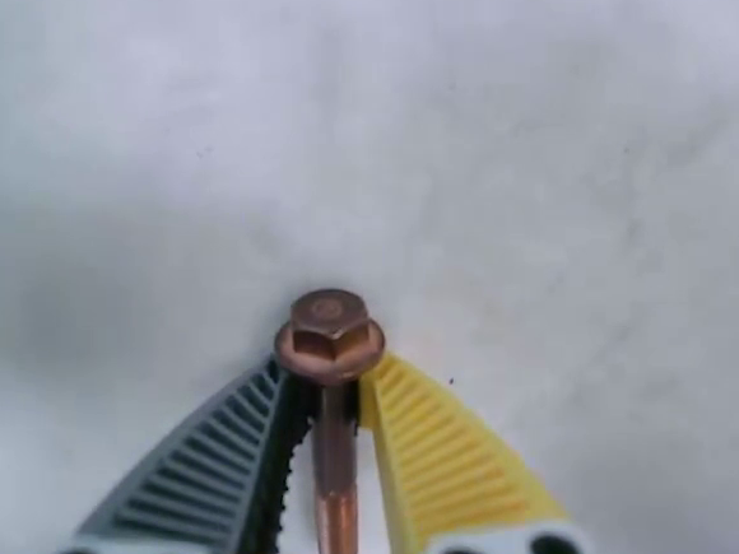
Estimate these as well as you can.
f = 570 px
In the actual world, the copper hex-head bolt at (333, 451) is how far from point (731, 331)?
93 mm
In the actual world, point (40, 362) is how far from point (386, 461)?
90 mm
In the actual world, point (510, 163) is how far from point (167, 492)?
86 mm
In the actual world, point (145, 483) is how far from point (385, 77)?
82 mm
